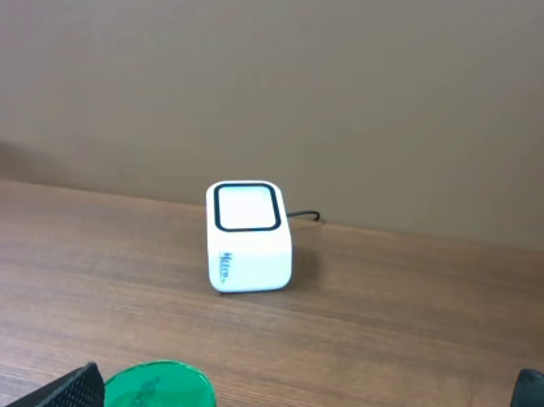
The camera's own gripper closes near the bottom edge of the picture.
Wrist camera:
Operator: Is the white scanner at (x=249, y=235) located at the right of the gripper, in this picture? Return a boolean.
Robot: False
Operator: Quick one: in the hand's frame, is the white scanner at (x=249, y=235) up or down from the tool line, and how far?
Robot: Down by 4.6 inches.
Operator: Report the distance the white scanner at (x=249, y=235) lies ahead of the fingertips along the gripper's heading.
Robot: 13.2 inches.
